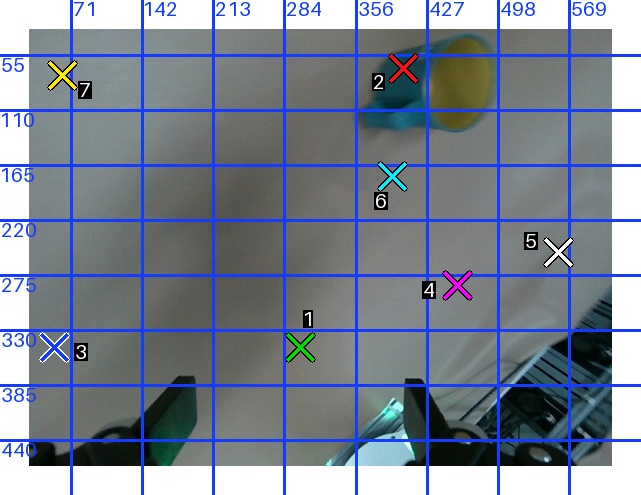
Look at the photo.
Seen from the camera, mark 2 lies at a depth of 33.2 cm.
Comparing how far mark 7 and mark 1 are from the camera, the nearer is mark 7.
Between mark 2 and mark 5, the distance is 47.3 cm.
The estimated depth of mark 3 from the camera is 34.1 cm.
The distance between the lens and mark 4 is 54.0 cm.
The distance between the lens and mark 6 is 42.4 cm.
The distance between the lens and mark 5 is 61.5 cm.
